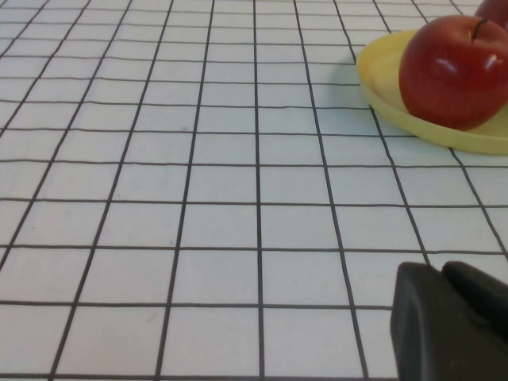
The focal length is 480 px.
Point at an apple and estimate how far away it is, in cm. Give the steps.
Location: (454, 63)
Endpoints: (453, 16), (453, 128)
Size in the image = 128 - 16 = 112 px
Physical size: about 8.1 cm
Depth = focal length * physical size / size in the image = 480 * 8.1 / 112 = 34.7 cm
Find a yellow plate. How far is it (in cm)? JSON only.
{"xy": [378, 63], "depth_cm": 44.6}
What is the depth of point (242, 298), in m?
0.259
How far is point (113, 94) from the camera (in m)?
0.413
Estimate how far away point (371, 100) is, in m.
0.390
